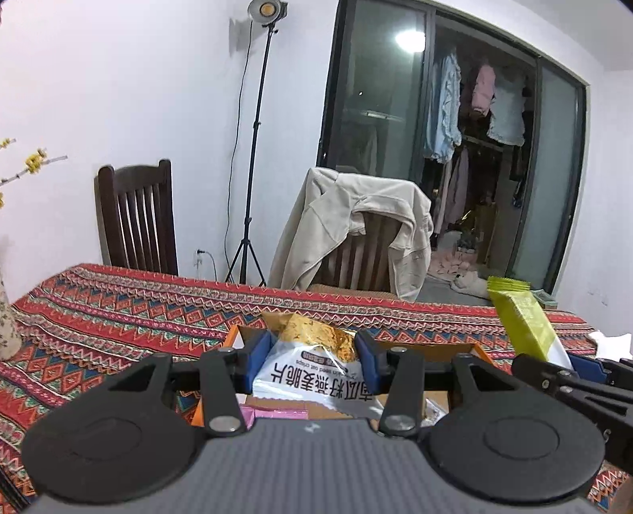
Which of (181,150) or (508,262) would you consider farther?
(508,262)

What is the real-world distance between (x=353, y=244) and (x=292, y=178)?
0.776 metres

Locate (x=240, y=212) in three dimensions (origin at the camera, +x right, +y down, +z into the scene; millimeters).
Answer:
(-445, -261, 1697)

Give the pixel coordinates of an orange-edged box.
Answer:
(482,353)

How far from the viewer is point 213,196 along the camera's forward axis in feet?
4.797

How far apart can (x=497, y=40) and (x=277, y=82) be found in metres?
1.799

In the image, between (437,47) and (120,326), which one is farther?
(437,47)

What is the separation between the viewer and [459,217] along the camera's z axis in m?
3.220

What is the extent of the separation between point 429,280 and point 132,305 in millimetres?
2703

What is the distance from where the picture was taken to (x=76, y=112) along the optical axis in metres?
0.459

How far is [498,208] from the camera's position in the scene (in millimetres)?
3315

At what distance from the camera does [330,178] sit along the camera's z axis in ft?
3.500

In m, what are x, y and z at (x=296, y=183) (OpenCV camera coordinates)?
(-0.117, -0.439, 1.755)

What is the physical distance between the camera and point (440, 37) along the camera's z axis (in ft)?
6.069

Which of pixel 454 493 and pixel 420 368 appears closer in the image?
pixel 454 493

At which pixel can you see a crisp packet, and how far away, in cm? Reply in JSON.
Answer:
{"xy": [312, 369], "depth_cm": 12.0}

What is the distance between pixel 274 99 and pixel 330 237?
99.3 centimetres

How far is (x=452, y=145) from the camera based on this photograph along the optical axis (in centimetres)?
223.9

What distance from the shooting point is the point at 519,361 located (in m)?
0.151
